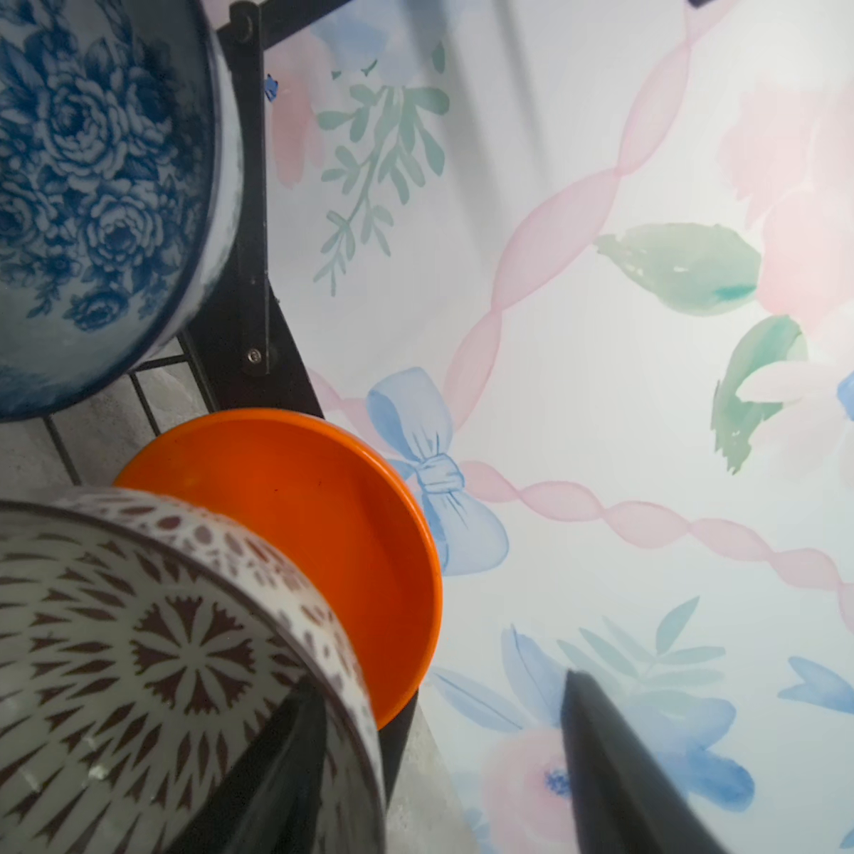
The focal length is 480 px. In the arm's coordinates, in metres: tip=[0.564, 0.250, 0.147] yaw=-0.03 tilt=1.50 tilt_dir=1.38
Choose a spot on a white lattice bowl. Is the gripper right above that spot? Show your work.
White lattice bowl: pixel (55, 667)
Spot straight below the gripper: (55, 785)
Error right in the image ≈ -0.018 m
Error up in the image ≈ 0.018 m
Image right, in the arm's axes = (cos(yaw), sin(yaw)) = (cos(-0.03), sin(-0.03)) = (1.000, -0.030)
Image up, in the arm's axes = (-sin(yaw), cos(yaw)) = (0.030, 1.000)
Move = error right * image right + error up * image up = -0.018 * (1.000, -0.030) + 0.018 * (0.030, 1.000) = (-0.017, 0.019) m
New position = tip + move = (0.564, 0.250) + (-0.017, 0.019) = (0.547, 0.269) m
Length of the move = sqrt((-0.017)^2 + 0.019^2) = 0.025 m
Lined up (within 0.02 m)? 0.025 >= 0.02, so no
